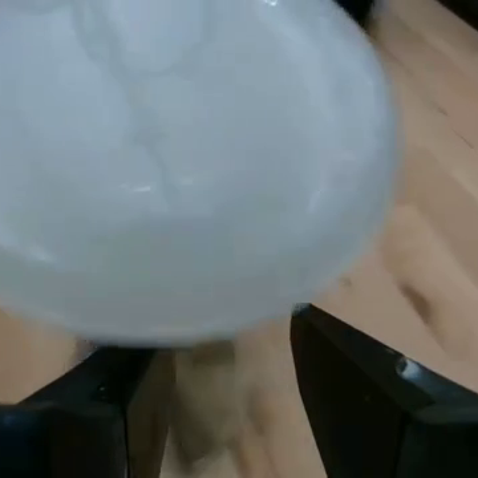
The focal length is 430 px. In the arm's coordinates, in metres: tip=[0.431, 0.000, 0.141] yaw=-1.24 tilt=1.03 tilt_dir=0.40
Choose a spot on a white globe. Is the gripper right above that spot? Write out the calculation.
White globe: pixel (146, 140)
Where the gripper would land: (236, 315)
Gap right in the image ≈ -0.012 m
Gap up in the image ≈ 0.004 m
Image right, in the arm's axes = (cos(yaw), sin(yaw)) = (cos(-1.24), sin(-1.24)) = (0.325, -0.946)
Image up, in the arm's axes = (-sin(yaw), cos(yaw)) = (0.946, 0.325)
Move = gap right × image right + gap up × image up = -0.012 × (0.325, -0.946) + 0.004 × (0.946, 0.325) = (0.000, 0.013) m
Goal = tip + move = (0.431, 0.000) + (0.000, 0.013) = (0.431, 0.013) m
Length of the move = √(0.000² + 0.013²) = 0.013 m
Lined up (within 0.02 m)? 0.013 < 0.02, so yes
